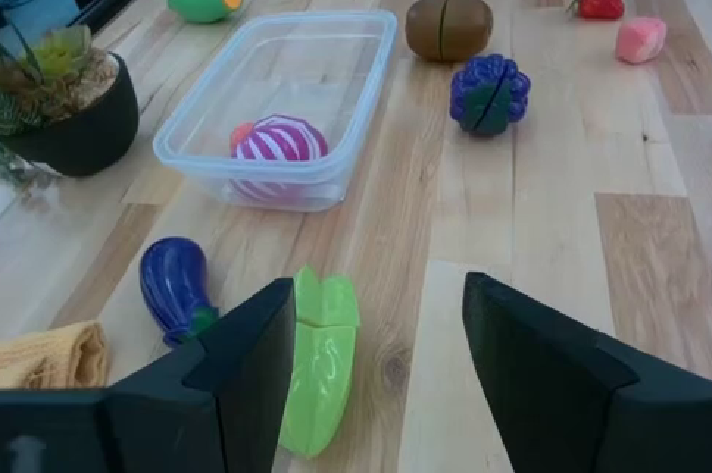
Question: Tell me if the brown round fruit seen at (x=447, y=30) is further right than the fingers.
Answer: Yep

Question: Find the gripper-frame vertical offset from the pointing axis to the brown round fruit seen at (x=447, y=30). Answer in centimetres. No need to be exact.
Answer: Move the gripper 6 centimetres up.

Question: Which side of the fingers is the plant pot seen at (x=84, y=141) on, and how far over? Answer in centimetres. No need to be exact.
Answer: Estimate: 18 centimetres left.

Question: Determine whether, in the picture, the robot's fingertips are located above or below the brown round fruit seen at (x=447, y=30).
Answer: The robot's fingertips appear below the brown round fruit seen at (x=447, y=30) in the picture.

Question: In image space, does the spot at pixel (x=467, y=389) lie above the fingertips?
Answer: Nope.

